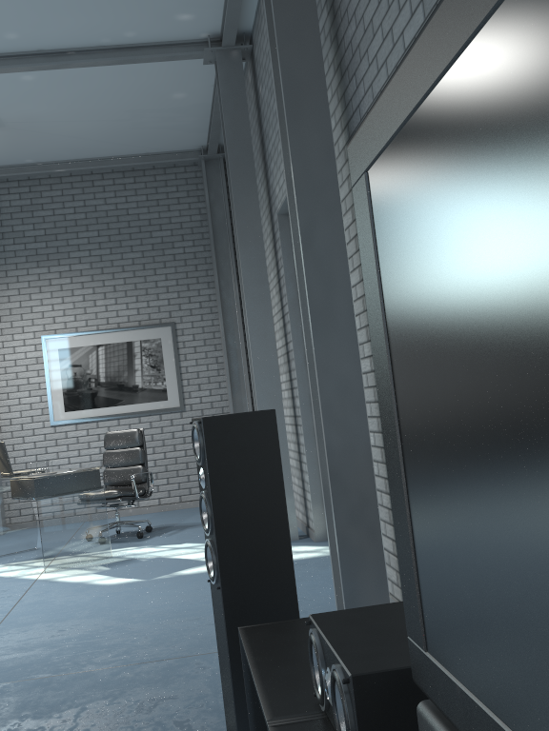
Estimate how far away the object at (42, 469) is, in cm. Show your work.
Opposite edges: (24, 471), (57, 466)
Actual size ≈ 26.4 cm
Size in pixels = √((57 - 24)² + (471 - 466)²) = 33 px
Focal length ≈ 850 px
Depth = focal length × actual size / size in pixels = 850 × 26.4 / 33 = 680.0 cm
